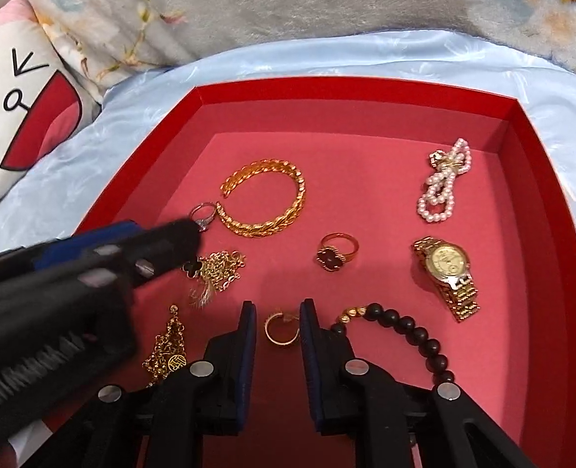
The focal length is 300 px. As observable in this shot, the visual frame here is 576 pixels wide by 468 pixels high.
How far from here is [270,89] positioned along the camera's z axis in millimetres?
200

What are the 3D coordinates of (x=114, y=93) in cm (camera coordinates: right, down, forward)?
(-27.9, -23.0, 39.1)

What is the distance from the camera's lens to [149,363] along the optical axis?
0.133 metres

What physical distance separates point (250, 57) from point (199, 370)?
1.049 feet

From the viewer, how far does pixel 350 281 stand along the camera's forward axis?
0.146 metres

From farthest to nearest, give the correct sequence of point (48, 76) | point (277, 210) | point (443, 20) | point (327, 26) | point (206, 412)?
point (48, 76) > point (327, 26) > point (443, 20) > point (277, 210) > point (206, 412)

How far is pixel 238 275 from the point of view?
0.159 m

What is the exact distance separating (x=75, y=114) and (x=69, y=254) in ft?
1.464

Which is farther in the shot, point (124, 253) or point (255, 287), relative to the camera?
point (255, 287)

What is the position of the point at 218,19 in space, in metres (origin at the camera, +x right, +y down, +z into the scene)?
(-0.080, -0.256, 0.286)

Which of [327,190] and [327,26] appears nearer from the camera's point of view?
[327,190]

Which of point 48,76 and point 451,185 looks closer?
point 451,185

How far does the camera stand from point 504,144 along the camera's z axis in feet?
0.534

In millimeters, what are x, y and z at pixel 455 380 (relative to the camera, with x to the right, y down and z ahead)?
(74, 64, 106)

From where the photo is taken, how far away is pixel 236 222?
17.1 cm

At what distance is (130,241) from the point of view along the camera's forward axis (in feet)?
0.290

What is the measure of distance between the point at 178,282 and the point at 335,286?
0.087 meters

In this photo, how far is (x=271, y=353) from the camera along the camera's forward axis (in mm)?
131

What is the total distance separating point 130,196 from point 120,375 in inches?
4.24

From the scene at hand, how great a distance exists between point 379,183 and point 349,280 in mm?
68

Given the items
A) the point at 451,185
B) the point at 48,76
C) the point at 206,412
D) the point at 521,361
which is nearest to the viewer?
the point at 206,412

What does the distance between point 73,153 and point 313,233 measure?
0.316 metres

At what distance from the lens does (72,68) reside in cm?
36.8
